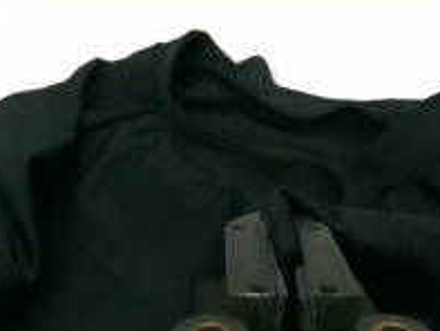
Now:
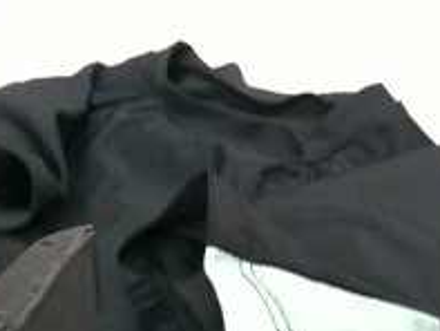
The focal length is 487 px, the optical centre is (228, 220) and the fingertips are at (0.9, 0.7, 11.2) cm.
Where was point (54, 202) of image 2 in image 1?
[24, 291]
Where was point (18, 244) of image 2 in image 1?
out of view
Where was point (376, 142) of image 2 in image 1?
out of view
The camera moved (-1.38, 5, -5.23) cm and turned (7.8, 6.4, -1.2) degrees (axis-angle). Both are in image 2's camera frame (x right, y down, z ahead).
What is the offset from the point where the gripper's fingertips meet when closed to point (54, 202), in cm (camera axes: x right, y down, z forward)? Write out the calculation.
Match in image 1: (24, 291)
Lens distortion: small
Corrected for the turn = (24, 291) rotated by (-7.8, -6.4, 1.2) degrees = (-53, 361)
Parallax in y = 361 - 202 = 159 px
Pixels from centre = 361 - 220 = 141 px
Depth = (focal length × move down - pixels from centre × move ahead) / parallax = (487 × 5 - 141 × (-5.23)) / 159 = (2435 - (-737.43)) / 159 = 3172.43 / 159 = 20.0 cm
Right of the camera = (x - centre x) × depth / focal length = (54 - 228) × 20.0 / 487 = -7.1 cm
Down from the camera = (y - centre y) × depth / focal length = (202 - 220) × 20.0 / 487 = -0.7 cm
From the fingertips = (right, down, depth) - fingertips = (-7.1, -0.7, 20.0) - (0.9, 0.7, 11.2) = (-8.0, -1.4, 8.8) cm
Would closing now pinch that exact spot? no
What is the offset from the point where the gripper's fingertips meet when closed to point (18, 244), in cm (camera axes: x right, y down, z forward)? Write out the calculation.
Match in image 1: out of view, so can't triangulate
Depth ≈ 17.9 cm
Right of the camera = (x - centre x) × depth / focal length = (18 - 228) × 17.9 / 487 = -7.7 cm
Down from the camera = (y - centre y) × depth / focal length = (244 - 220) × 17.9 / 487 = 0.9 cm
From the fingertips = (right, down, depth) - fingertips = (-7.7, 0.9, 17.9) - (0.9, 0.7, 11.2) = (-8.6, 0.2, 6.7) cm
Would closing now pinch that exact spot? no
